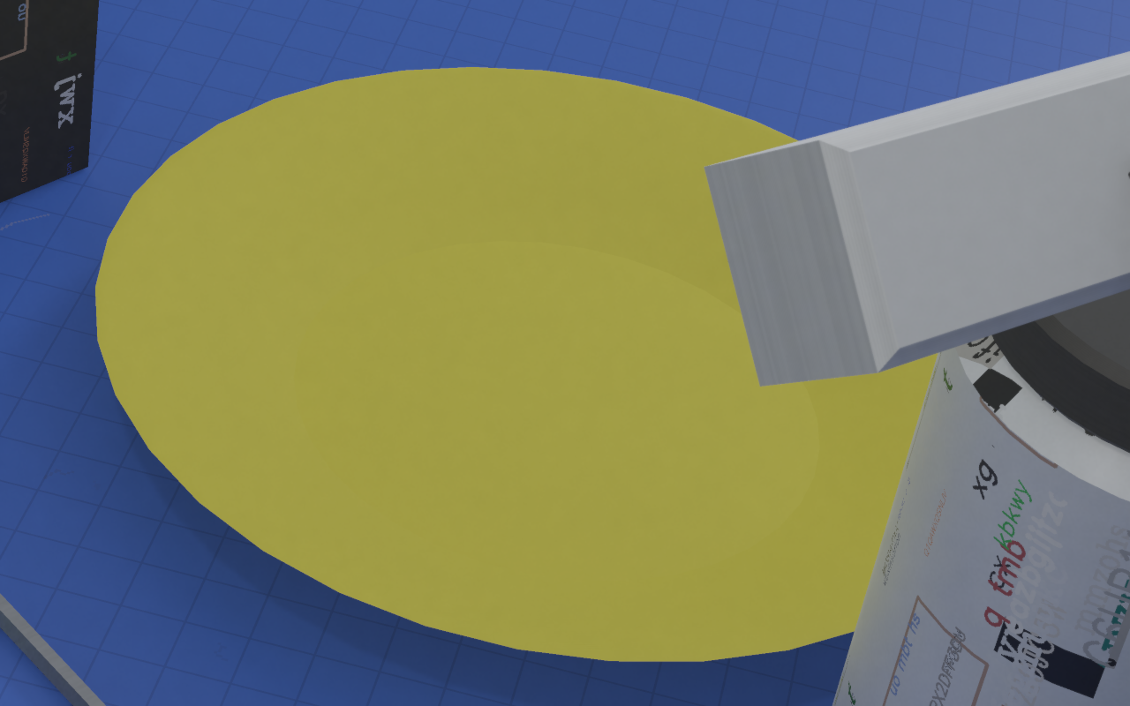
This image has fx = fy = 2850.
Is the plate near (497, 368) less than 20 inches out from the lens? no
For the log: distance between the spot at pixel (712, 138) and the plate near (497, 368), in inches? 3.8
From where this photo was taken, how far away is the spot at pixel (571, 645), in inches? 22.1
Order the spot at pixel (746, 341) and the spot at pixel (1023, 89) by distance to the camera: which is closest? spot at pixel (1023, 89)
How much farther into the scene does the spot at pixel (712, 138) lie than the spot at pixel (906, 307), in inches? 16.6
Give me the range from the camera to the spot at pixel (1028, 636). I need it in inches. 19.2
